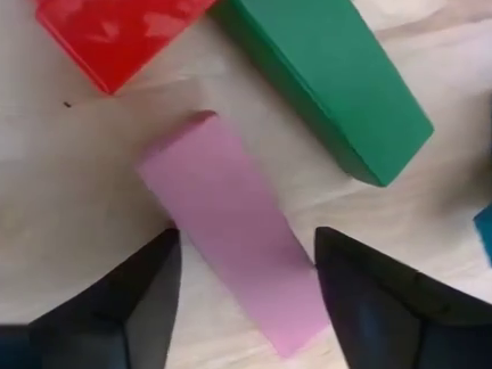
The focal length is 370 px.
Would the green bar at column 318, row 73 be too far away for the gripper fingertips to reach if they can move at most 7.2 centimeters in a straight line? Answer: No
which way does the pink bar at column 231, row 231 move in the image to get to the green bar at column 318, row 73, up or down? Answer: Up
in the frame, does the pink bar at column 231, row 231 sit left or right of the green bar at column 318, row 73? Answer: Left
